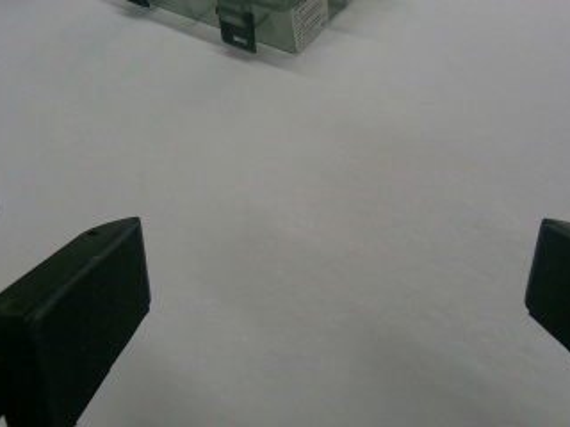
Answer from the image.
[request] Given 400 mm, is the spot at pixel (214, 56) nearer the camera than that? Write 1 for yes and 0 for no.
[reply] 1
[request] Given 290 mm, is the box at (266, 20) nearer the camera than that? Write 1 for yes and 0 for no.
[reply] 1
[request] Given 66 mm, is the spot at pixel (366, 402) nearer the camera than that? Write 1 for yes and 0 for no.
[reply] 0
